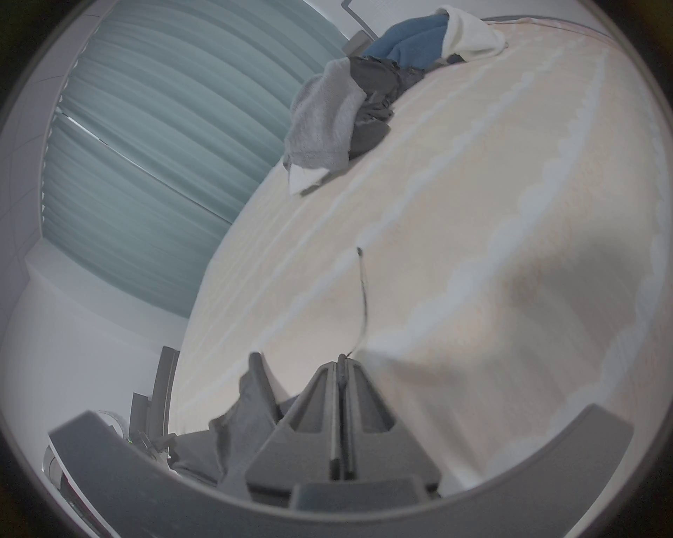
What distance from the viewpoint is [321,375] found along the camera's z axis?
75 millimetres

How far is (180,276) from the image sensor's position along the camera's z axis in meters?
1.51

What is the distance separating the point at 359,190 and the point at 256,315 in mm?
195

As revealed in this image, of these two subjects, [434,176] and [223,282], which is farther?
[223,282]

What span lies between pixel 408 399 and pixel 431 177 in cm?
14.5

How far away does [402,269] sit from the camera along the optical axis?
0.11 m

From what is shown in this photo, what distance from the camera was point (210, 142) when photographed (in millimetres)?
920

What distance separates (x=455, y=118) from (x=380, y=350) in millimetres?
213

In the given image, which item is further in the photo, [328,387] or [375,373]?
[375,373]

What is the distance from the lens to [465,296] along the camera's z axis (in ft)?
0.25

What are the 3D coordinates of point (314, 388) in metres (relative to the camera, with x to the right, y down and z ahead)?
(-0.009, 0.049, 0.066)

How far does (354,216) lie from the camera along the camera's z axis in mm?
165

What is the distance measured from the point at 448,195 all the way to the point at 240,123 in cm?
141.5

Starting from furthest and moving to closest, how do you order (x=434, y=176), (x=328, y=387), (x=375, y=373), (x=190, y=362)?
(x=190, y=362) > (x=434, y=176) > (x=375, y=373) > (x=328, y=387)

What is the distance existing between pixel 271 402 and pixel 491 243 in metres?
0.18

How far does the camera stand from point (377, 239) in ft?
0.44

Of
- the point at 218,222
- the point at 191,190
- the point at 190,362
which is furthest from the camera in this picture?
the point at 218,222

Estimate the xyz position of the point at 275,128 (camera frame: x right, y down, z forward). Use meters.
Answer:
(-0.412, -0.965, 1.014)

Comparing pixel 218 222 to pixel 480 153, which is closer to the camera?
pixel 480 153

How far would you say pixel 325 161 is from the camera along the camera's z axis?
20.5cm

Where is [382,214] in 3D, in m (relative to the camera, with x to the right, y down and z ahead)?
(0.037, -0.044, 0.141)

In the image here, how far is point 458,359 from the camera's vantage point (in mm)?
67

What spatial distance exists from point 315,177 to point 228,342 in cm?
29.0
